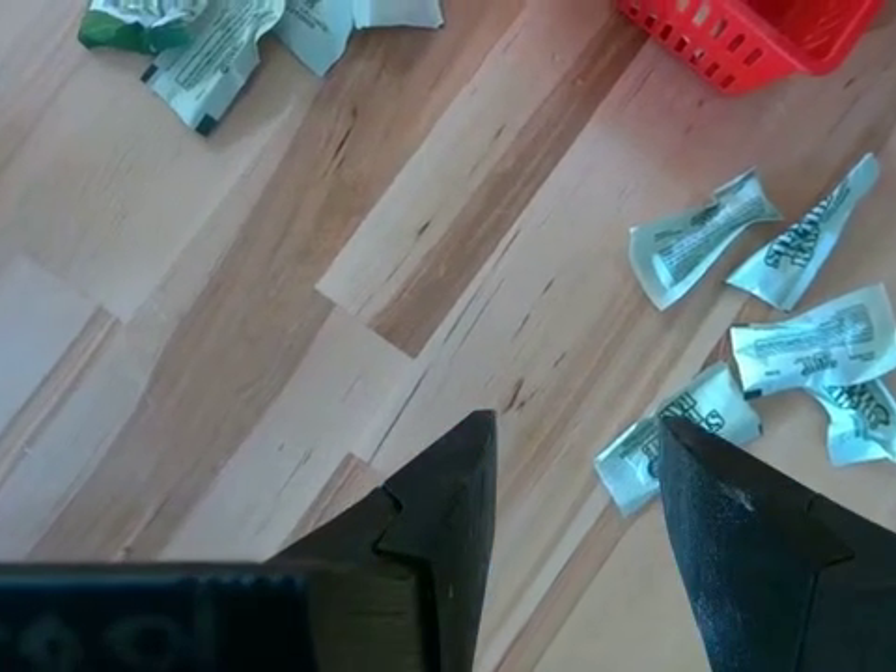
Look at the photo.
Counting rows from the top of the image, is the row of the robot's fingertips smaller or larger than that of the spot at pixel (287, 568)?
smaller
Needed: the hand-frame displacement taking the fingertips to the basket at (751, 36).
right 2.2 inches / up 3.1 inches / forward 4.0 inches
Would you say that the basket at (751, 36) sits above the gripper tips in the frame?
yes
